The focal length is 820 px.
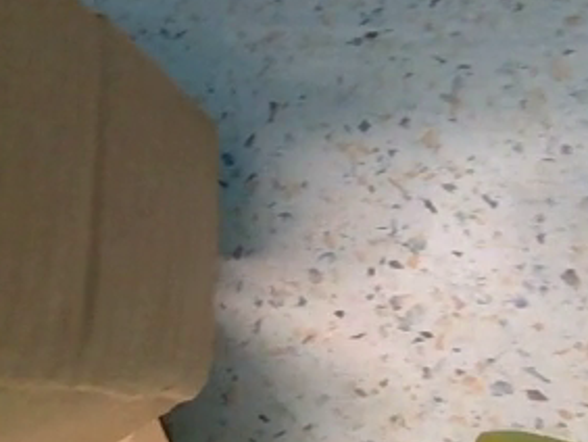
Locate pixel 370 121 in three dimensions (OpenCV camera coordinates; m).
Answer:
(0.016, -0.022, 0.184)

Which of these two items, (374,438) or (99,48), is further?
(374,438)

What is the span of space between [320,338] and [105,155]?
81mm

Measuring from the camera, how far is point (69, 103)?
0.11m

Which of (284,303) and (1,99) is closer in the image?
(1,99)

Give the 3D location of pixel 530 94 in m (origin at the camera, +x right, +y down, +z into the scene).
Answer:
(0.048, -0.026, 0.174)

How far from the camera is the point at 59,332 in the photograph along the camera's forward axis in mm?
107

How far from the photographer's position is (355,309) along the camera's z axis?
0.606ft

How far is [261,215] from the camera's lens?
19.1 cm

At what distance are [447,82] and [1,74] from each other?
0.11 metres

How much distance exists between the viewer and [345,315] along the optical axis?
0.608 feet

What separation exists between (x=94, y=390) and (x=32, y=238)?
0.101ft

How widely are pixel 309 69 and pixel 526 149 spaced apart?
5.0 centimetres

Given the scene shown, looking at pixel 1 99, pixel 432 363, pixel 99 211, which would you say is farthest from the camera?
pixel 432 363

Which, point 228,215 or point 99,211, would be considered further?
point 228,215

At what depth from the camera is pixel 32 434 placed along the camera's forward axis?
12.7cm

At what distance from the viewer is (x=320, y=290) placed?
0.613 ft

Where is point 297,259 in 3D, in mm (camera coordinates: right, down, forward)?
(0, 9, 189)

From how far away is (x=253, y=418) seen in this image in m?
0.19

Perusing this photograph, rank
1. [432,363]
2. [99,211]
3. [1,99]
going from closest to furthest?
[1,99] → [99,211] → [432,363]

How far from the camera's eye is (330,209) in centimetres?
18.7

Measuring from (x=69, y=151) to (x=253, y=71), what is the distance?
0.09m

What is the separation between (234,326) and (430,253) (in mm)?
48
